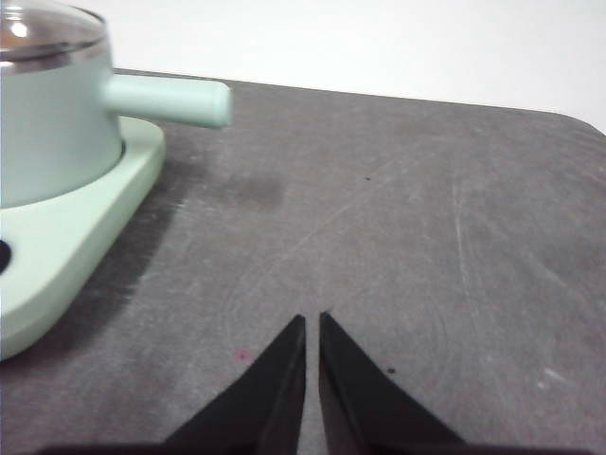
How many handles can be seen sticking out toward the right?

There is one handle.

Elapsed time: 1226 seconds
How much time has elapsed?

1226 seconds

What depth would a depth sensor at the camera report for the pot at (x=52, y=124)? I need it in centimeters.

The camera is 26 centimeters from the pot at (x=52, y=124).

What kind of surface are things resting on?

A dark grey, marked tabletop

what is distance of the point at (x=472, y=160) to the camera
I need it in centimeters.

The point at (x=472, y=160) sits about 52 centimeters away.

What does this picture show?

A pale green pot with a clear lid sits on a matching base at the left of a mostly empty dark surface, with dark gripper tips at the bottom edge.

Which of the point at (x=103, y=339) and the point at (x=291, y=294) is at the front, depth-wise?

The point at (x=103, y=339), by the look of it.

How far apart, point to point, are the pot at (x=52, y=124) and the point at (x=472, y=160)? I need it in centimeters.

Best guess: 44 centimeters.

